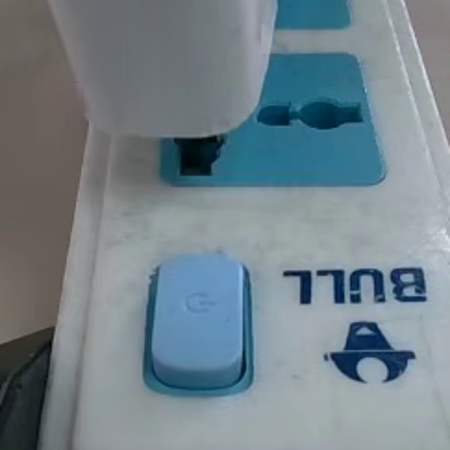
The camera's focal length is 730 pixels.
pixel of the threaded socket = Threaded socket not found.
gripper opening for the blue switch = 0.5 inches.
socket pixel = [302, 126]
